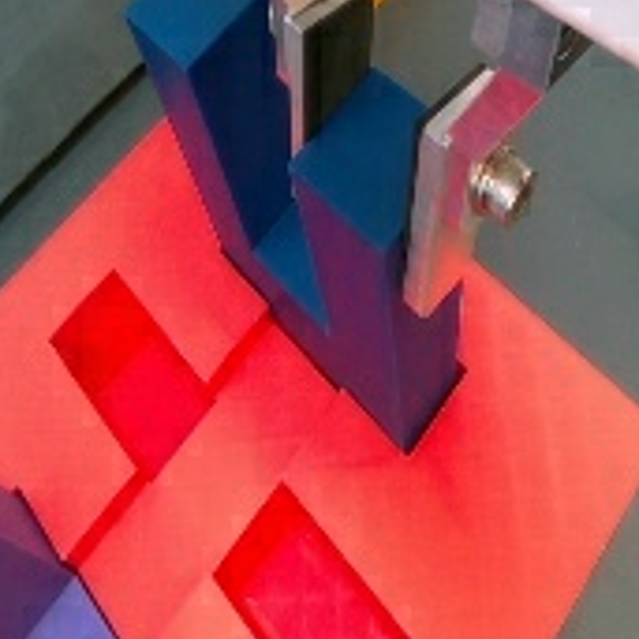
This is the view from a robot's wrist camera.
Prompt: Are the camera and the spot at pixel (x=16, y=409) separated by more than 0.4 meters?
Response: no

Prompt: Using depth, how far is the spot at pixel (x=233, y=46) from the spot at pixel (x=244, y=248)?
Response: ~0.067 meters

Prompt: Compare the spot at pixel (x=618, y=61) with the spot at pixel (x=244, y=248): which one is closer to the camera?
Response: the spot at pixel (x=244, y=248)

Prompt: Along the camera's viewing axis, how much farther is the spot at pixel (x=113, y=199) than the spot at pixel (x=233, y=46)?
Response: ~0.084 meters

Prompt: Estimate the camera's range to the spot at pixel (x=237, y=599).
Response: ~0.231 meters

Prompt: How far off is the spot at pixel (x=143, y=495) from whoever took this picture?
Response: ~0.222 meters

Prompt: If you stretched a string from the spot at pixel (x=618, y=61) straight to the spot at pixel (x=237, y=599), how long would it be?
Response: ~0.296 meters

